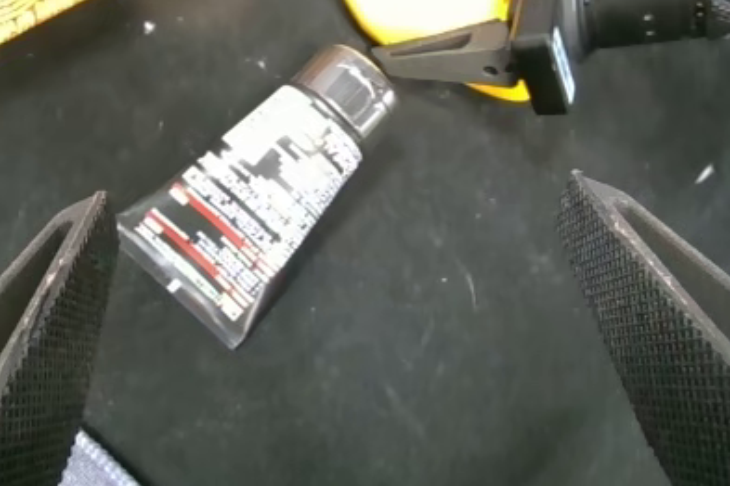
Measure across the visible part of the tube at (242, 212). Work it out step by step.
Physical span ≈ 13.2 cm
Opposite edges: (169, 292), (376, 66)
Span in the image = sqrt((376 - 169)^2 + (292 - 66)^2) = 306 px
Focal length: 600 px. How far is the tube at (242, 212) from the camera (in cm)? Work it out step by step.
Depth = focal length * physical span / span in the image = 600 * 13.2 / 306 = 25.9 cm
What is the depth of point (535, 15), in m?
0.249
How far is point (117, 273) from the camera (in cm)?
25.5
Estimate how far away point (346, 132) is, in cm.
25.3
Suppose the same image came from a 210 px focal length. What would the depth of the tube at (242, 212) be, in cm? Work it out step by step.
Depth = focal length * physical span / span in the image = 210 * 13.2 / 306 = 9.1 cm
